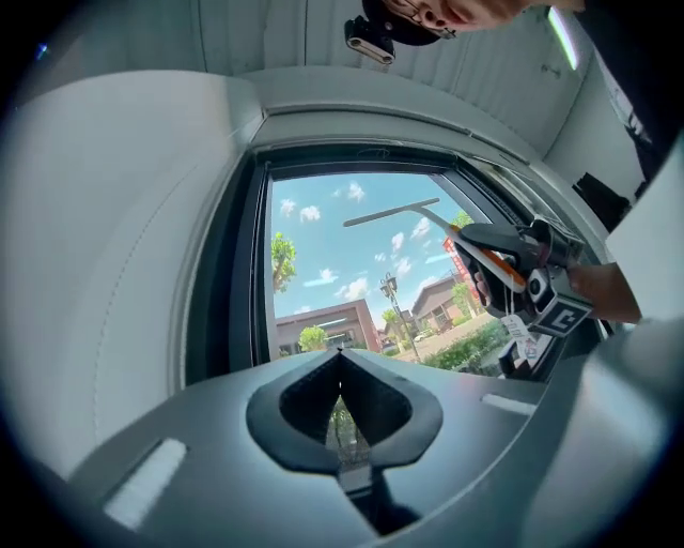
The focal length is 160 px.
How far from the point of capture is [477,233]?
163 mm

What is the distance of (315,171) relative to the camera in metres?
0.47

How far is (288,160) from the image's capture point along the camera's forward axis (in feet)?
1.33

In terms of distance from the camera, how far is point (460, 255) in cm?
19.0

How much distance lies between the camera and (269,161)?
392 mm
